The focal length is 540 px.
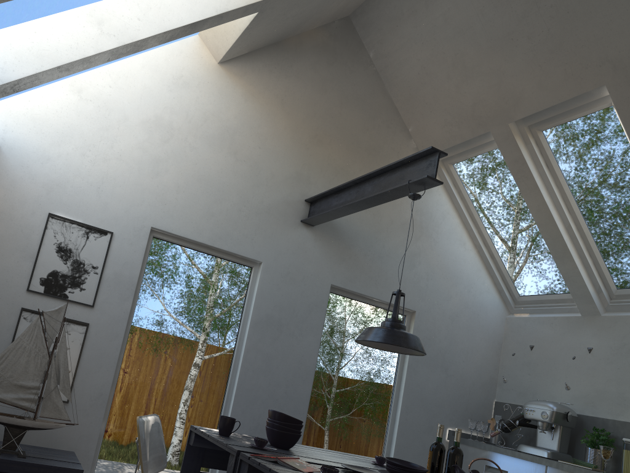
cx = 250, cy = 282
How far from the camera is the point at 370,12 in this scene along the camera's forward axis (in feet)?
16.1

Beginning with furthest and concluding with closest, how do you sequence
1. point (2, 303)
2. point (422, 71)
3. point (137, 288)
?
1. point (422, 71)
2. point (137, 288)
3. point (2, 303)

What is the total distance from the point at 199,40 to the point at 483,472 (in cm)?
444

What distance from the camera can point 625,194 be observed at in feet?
13.7

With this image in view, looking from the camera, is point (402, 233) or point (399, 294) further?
point (402, 233)

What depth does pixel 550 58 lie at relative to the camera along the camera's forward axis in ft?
12.8

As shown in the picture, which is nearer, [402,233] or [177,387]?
[177,387]

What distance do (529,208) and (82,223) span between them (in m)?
3.77

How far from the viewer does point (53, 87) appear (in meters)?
3.96

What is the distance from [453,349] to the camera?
533cm

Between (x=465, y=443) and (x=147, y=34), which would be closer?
(x=147, y=34)

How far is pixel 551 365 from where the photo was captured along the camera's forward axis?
5.04 m

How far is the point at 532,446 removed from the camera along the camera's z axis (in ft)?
15.0

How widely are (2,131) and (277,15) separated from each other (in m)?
2.20

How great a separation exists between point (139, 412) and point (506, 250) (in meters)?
3.89

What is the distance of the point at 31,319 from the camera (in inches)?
149

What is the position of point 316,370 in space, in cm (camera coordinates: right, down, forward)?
(59, 78, 476)

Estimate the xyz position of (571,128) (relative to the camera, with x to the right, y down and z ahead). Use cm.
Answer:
(256, -121, 424)

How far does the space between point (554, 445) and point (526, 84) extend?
9.76 ft

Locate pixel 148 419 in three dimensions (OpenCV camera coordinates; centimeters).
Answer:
(-60, 81, 320)

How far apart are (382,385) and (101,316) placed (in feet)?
8.75

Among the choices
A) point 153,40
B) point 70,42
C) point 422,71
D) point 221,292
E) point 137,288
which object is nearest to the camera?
point 70,42

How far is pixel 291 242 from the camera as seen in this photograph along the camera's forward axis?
15.3 feet
